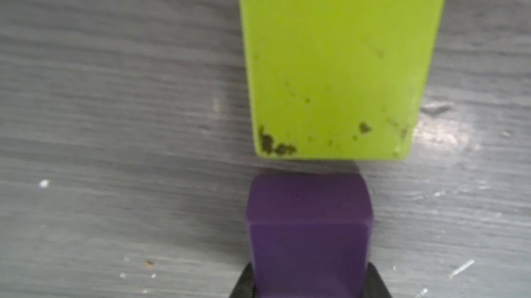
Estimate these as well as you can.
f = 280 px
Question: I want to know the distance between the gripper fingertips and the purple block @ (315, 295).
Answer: ~1.7 cm

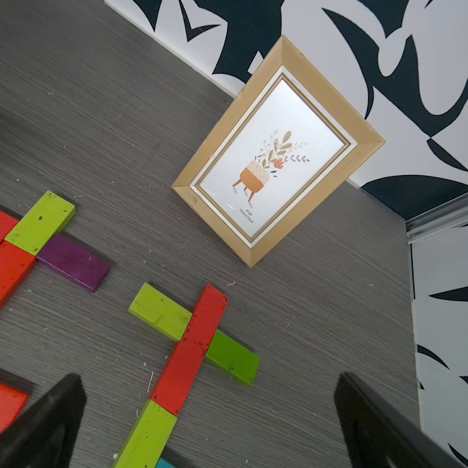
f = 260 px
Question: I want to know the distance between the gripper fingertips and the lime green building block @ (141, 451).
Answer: ~17.8 cm

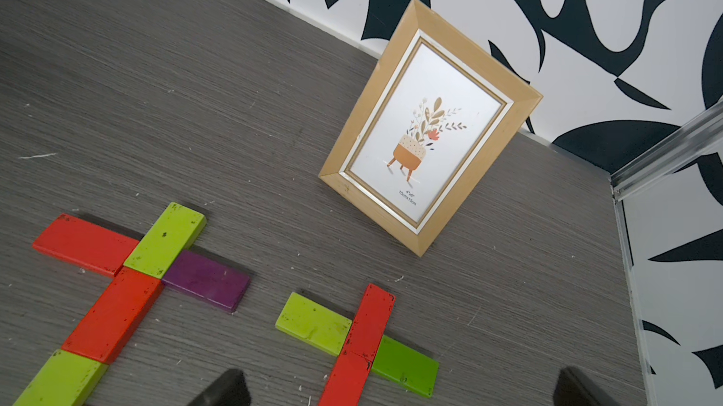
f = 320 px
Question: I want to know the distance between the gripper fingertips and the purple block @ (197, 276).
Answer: ~24.3 cm

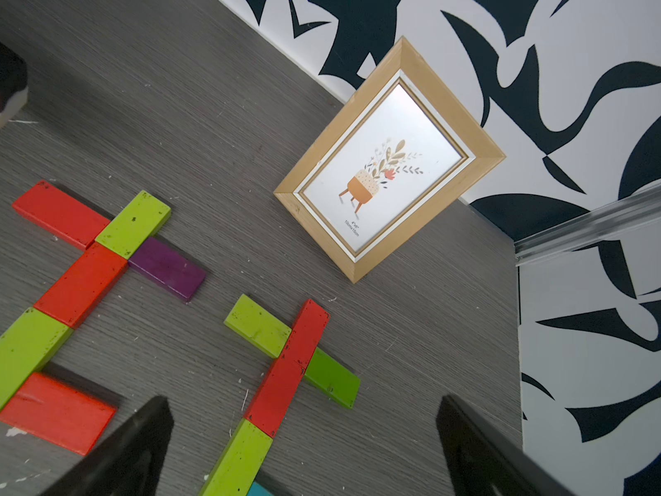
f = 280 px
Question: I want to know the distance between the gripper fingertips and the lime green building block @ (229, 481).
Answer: ~17.4 cm

